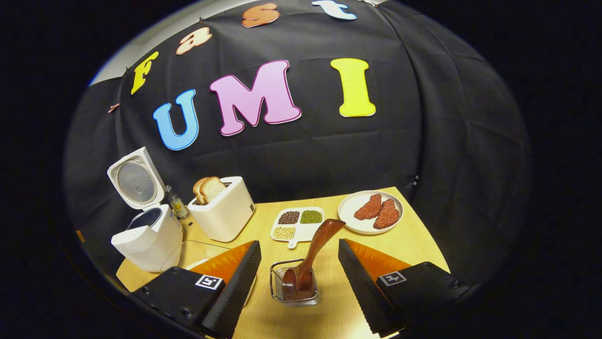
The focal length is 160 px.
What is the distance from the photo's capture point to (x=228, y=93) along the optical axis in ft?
1.792

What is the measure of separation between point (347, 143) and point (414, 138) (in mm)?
365

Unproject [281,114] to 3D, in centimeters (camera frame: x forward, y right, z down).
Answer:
(58.8, -7.5, -24.8)

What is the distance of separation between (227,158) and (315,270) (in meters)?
0.614

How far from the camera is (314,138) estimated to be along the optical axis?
2.055 ft

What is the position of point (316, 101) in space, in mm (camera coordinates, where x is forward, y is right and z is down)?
(566, 63, -305)

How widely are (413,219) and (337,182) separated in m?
0.398

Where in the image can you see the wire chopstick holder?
(278, 285)

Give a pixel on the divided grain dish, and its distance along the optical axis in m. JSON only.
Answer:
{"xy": [297, 223], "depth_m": 0.463}

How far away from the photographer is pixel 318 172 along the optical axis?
68.5 cm

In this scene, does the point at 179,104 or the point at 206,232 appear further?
the point at 179,104

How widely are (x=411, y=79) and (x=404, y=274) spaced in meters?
0.864

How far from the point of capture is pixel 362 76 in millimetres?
515

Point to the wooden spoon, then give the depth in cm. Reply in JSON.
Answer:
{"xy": [313, 251], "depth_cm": 20.9}

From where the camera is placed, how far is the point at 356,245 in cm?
12.2

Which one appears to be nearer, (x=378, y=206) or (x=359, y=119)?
(x=378, y=206)

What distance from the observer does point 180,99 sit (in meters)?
0.528

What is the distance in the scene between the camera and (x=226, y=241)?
1.377 ft

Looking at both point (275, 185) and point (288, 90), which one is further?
point (275, 185)

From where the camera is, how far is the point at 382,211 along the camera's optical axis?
0.411 metres
